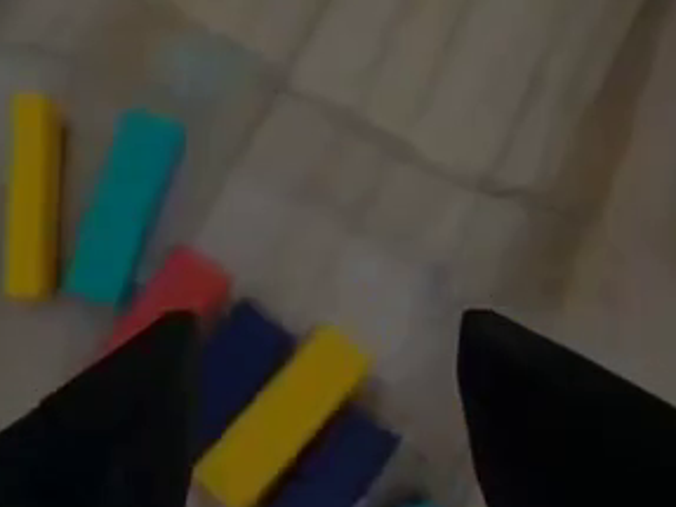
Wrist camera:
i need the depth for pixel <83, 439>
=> approximately 0.07 metres
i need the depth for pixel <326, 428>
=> approximately 0.29 metres
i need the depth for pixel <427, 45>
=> approximately 0.32 metres
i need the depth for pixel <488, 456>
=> approximately 0.10 metres
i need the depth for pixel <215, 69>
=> approximately 0.31 metres
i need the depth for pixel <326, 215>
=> approximately 0.31 metres
